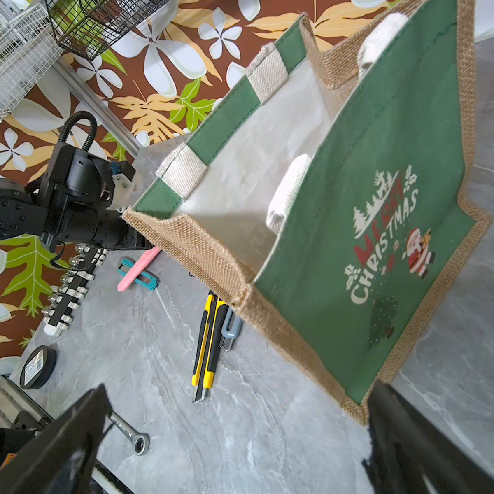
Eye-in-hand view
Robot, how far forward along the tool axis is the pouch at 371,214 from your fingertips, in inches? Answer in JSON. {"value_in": 5.1}
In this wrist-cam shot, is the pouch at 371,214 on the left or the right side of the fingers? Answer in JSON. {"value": "right"}
